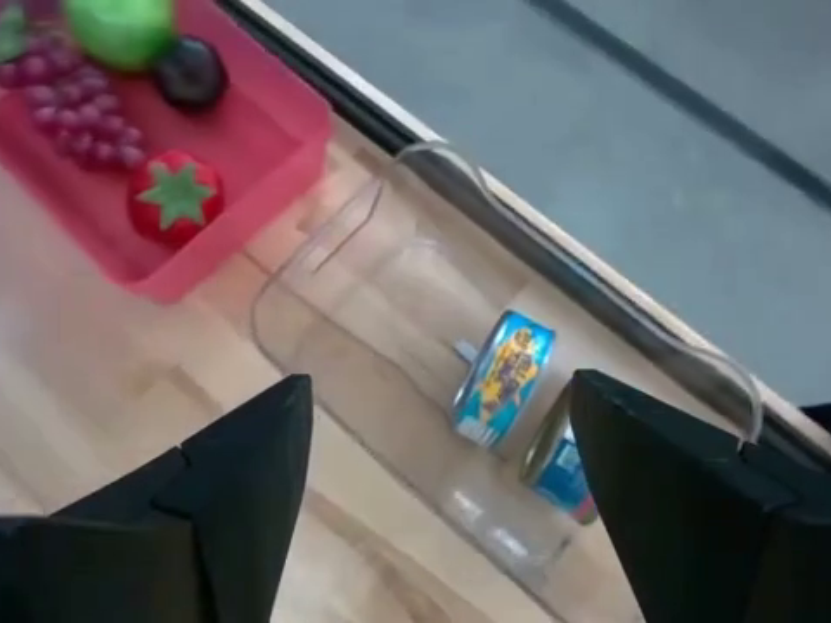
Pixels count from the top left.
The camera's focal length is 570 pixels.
Pushing it away from the image centre, which direction does the tray at pixel 262,135 go: right or left? Format: JSON
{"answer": "left"}
Suppose two copies of the tray at pixel 262,135 slid sideways at the same speed in opposite directions. Which way, right or left, is the one that exits the photo last going? Format: JSON
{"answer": "right"}
